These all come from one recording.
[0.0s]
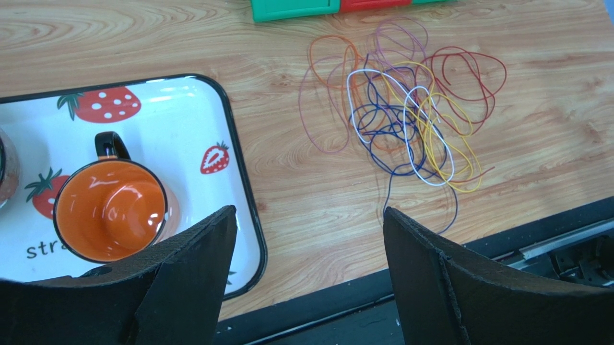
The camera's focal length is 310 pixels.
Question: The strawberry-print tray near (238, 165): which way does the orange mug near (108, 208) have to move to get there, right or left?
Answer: right

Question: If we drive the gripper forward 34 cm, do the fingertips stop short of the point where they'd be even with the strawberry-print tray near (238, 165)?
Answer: no

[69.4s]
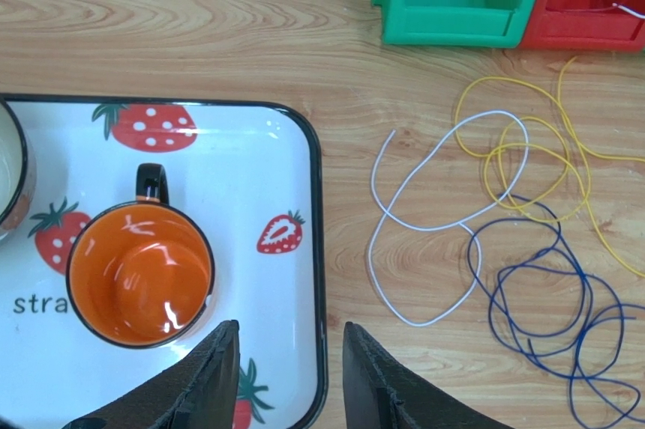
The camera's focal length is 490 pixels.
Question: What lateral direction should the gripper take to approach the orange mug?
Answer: left

